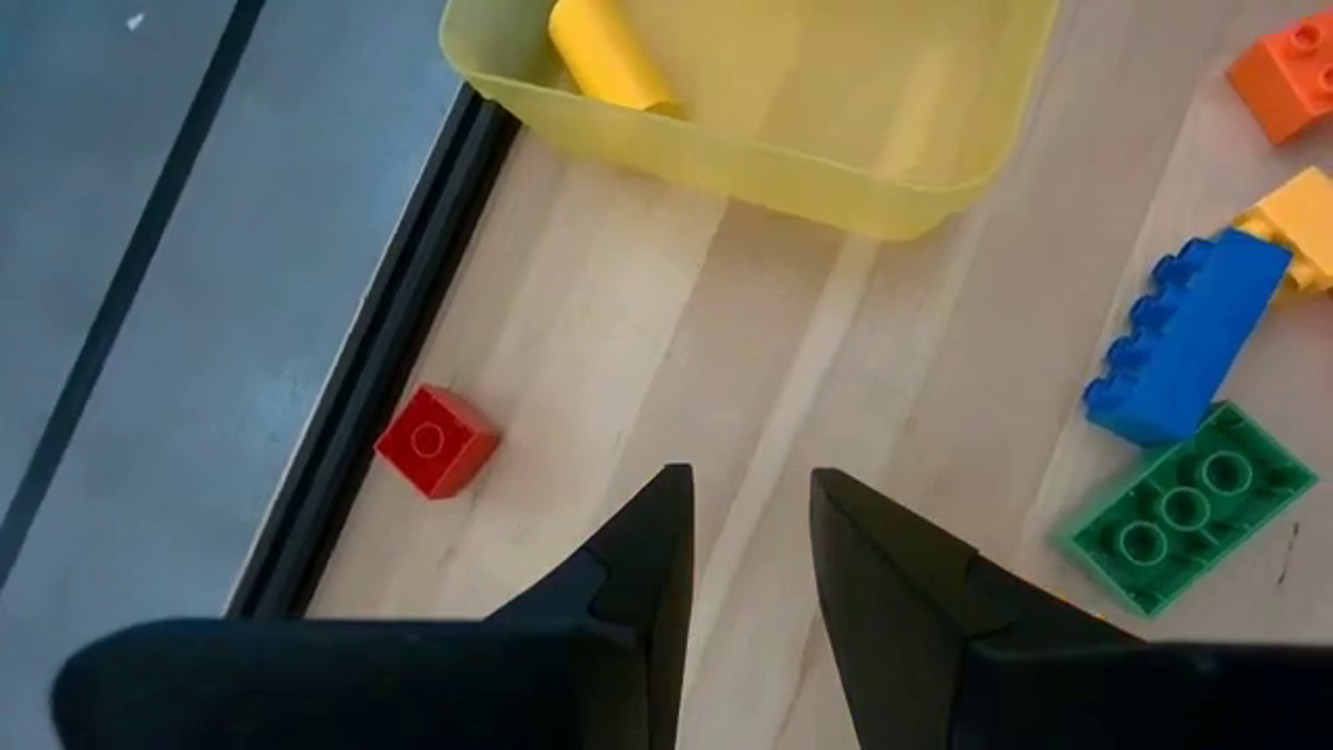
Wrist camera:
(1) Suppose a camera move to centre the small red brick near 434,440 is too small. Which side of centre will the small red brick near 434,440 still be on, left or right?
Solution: left
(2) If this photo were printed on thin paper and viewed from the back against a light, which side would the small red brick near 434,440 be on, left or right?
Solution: right
